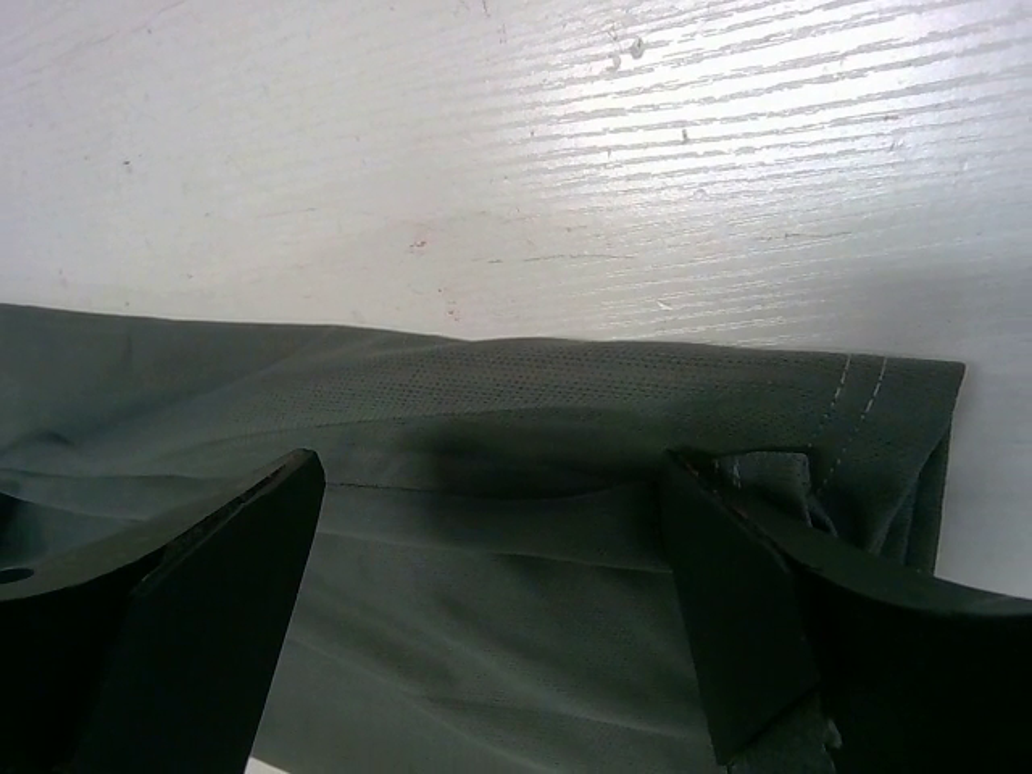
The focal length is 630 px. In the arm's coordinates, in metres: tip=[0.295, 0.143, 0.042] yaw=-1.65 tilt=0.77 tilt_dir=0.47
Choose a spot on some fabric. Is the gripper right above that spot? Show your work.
Fabric: at (489, 624)
Going straight down, the gripper lands at: (542, 433)
Offset right in the image ≈ -0.021 m
Offset up in the image ≈ -0.070 m
Image right, in the arm's axes = (cos(yaw), sin(yaw)) = (cos(-1.65), sin(-1.65)) = (-0.079, -0.997)
Image up, in the arm's axes = (-sin(yaw), cos(yaw)) = (0.997, -0.079)
Move = offset right × image right + offset up × image up = -0.021 × (-0.079, -0.997) + (-0.070) × (0.997, -0.079) = (-0.068, 0.026) m
Target = tip + move = (0.295, 0.143) + (-0.068, 0.026) = (0.227, 0.169) m
Length of the move = √((-0.068)² + 0.026²) = 0.073 m
Lined up (within 0.02 m)? 0.073 ≥ 0.02, so no
